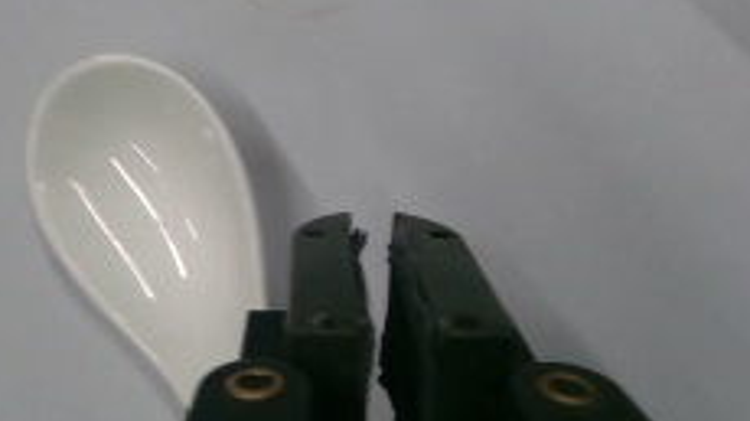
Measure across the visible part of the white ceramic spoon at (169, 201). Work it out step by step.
True size: about 3.7 cm
Edges: (76, 276), (234, 149)
Size in the image = sqrt((234 - 76)^2 + (276 - 149)^2) = 203 px
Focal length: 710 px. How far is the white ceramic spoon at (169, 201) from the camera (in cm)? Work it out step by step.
Depth = focal length * true size / size in the image = 710 * 3.7 / 203 = 12.9 cm
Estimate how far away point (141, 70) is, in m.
0.134
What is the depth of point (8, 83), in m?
0.167
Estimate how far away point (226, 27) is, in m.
0.162
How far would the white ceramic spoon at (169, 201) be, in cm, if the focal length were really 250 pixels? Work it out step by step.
Depth = focal length * true size / size in the image = 250 * 3.7 / 203 = 4.6 cm
